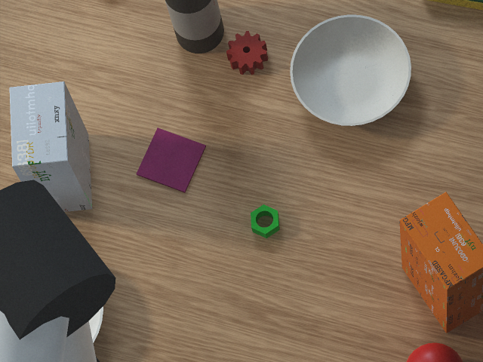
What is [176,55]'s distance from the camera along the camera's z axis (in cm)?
235.3

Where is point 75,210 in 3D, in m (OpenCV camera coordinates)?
(-0.198, 0.035, 2.291)

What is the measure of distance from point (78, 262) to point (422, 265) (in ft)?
1.85

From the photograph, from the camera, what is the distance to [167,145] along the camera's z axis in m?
2.31

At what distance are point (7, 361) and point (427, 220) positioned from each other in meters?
0.59

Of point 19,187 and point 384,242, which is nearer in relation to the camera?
point 19,187

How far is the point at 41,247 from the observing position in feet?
5.39

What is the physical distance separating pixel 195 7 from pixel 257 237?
28.0 centimetres

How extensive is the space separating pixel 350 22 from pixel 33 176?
0.43 m

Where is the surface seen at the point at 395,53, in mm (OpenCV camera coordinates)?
(185, -153, 2304)

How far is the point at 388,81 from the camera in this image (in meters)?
2.31

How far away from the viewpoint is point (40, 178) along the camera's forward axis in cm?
218.4

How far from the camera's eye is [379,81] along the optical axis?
2.31m

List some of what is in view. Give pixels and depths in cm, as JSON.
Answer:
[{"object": "nut", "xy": [262, 213], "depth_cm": 225.9}, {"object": "box", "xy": [51, 143], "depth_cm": 214.9}]

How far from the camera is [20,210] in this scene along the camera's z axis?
166.0 cm

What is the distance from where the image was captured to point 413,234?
6.766 ft

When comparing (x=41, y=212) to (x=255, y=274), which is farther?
(x=255, y=274)
